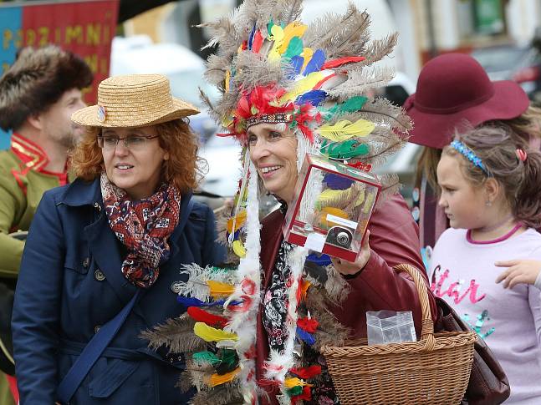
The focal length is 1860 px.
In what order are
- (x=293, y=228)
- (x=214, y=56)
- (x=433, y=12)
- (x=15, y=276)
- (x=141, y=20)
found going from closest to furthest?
(x=293, y=228)
(x=214, y=56)
(x=15, y=276)
(x=141, y=20)
(x=433, y=12)

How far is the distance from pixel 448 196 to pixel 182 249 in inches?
43.6

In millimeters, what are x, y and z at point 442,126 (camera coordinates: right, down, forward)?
(741, -327, 7990)

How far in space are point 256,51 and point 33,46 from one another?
195 inches

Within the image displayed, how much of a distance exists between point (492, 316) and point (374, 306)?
4.38ft

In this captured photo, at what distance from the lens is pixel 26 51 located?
8731 millimetres

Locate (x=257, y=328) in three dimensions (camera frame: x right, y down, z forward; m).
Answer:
(-0.04, 0.39, 5.81)

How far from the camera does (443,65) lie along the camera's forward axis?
8117 millimetres

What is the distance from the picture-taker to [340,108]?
5.84m

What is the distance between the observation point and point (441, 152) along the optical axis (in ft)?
27.1

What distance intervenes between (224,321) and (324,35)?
0.97 meters

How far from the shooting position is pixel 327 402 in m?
5.73

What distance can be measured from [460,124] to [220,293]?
223cm

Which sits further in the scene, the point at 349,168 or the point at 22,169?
the point at 22,169

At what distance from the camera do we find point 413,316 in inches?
214

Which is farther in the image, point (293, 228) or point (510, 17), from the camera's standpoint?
point (510, 17)

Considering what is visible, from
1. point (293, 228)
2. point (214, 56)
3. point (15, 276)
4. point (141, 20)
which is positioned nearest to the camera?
point (293, 228)

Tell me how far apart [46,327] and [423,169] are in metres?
2.75

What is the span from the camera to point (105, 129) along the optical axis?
21.5 ft

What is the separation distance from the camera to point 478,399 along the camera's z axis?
5599 mm

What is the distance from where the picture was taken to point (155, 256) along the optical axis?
6289mm

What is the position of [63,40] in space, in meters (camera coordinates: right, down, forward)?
(-1.20, -0.94, 10.80)

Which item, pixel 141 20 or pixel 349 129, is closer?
pixel 349 129
